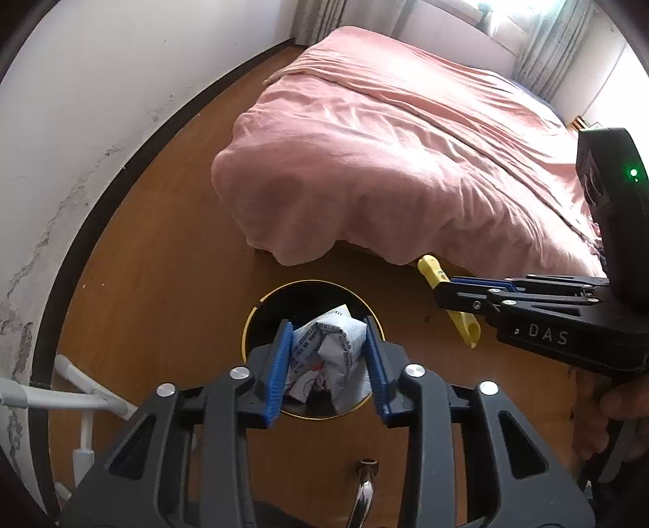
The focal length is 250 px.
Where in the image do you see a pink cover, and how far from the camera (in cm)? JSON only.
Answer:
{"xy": [406, 142], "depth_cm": 44.7}

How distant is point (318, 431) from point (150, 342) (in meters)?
0.49

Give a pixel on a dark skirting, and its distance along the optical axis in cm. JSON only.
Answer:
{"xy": [139, 161], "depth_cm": 70.9}

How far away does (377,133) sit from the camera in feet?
1.40

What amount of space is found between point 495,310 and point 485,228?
38.7 cm

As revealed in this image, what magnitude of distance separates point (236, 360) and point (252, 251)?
0.31 metres

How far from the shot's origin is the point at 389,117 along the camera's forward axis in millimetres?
472

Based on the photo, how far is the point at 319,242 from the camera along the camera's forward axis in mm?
428

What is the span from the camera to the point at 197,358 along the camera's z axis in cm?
53.7

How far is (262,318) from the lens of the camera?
423 millimetres

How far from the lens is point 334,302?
1.584ft

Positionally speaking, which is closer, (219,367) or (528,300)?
(528,300)

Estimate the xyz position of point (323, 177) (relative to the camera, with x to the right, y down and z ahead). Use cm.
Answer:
(-0.3, -11.8, 32.9)

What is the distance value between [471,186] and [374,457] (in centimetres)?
68.7

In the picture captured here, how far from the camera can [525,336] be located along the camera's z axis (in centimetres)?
7.3

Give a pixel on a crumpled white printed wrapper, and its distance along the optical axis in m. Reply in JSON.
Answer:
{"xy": [329, 349], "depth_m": 0.100}

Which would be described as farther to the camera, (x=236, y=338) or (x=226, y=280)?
(x=226, y=280)

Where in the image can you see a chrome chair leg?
[365, 496]

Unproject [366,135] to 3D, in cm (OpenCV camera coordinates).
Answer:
(6.9, -21.6, 37.5)

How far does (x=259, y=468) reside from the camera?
44.1 centimetres

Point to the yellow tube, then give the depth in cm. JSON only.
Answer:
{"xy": [467, 325], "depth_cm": 15.2}

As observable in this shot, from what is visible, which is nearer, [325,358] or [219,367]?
[325,358]
